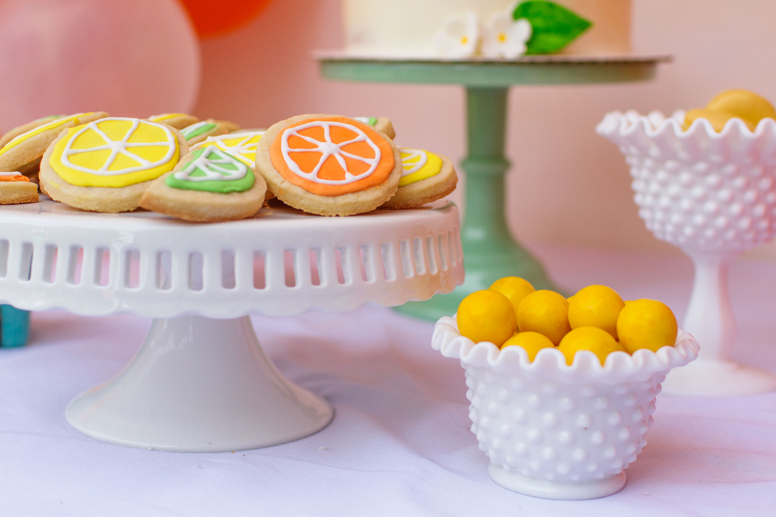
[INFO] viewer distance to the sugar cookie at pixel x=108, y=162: 53.9 cm
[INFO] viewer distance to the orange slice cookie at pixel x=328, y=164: 55.2 cm
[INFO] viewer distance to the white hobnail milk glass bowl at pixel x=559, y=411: 52.8 cm
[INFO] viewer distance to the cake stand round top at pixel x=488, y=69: 81.5 cm
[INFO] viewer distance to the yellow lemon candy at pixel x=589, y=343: 52.5 cm
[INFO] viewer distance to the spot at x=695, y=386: 71.0 cm
